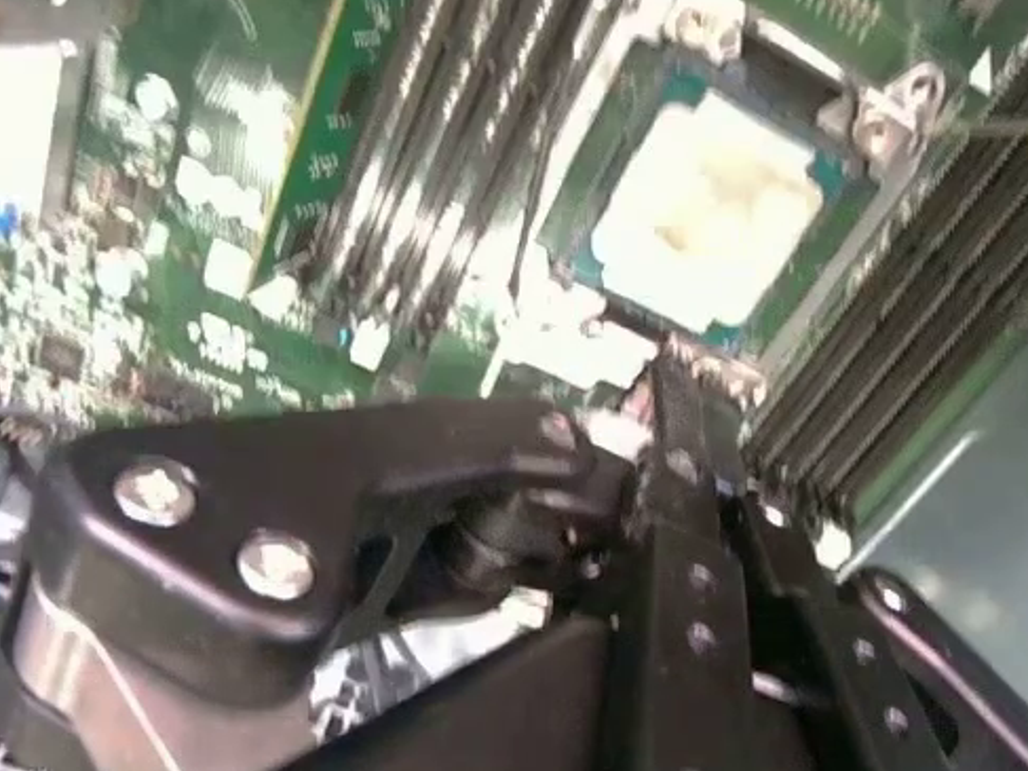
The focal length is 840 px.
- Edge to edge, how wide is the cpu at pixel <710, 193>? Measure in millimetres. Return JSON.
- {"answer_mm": 44}
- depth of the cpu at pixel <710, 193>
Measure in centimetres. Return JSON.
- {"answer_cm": 19}
